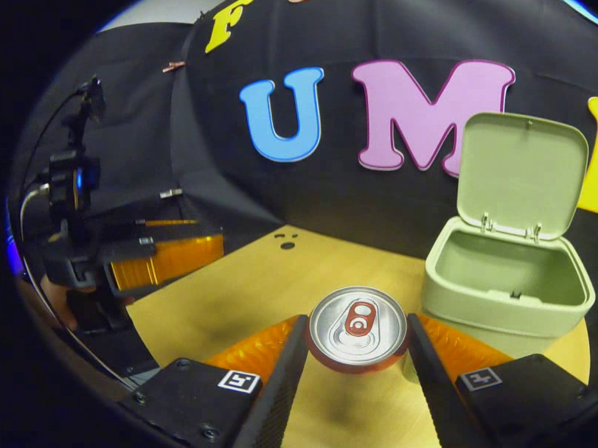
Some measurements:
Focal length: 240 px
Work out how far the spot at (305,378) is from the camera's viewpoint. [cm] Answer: ~34.8 centimetres.
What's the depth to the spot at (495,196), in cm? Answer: ~25.5 centimetres.
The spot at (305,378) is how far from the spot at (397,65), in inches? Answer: ~28.8 inches.
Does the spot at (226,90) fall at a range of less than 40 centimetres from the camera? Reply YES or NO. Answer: NO.
